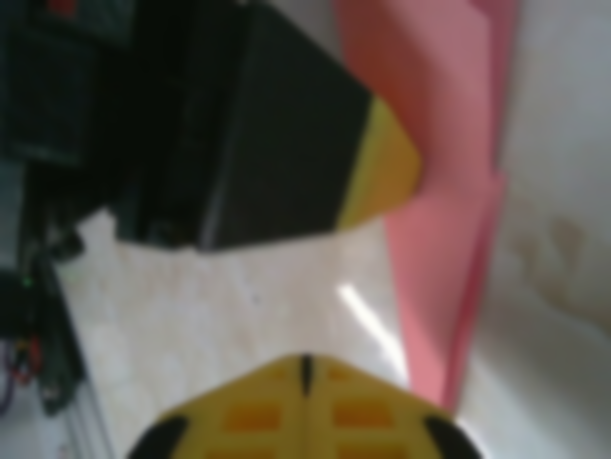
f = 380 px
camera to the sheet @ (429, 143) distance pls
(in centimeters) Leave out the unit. 12.3
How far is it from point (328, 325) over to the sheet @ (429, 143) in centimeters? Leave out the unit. 7.7
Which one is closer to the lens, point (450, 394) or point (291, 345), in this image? point (450, 394)
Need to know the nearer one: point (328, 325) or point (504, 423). point (504, 423)
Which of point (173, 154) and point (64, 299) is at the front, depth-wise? point (173, 154)
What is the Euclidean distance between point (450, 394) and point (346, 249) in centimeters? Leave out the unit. 6.0
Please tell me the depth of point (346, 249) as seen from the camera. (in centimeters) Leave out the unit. 14.2
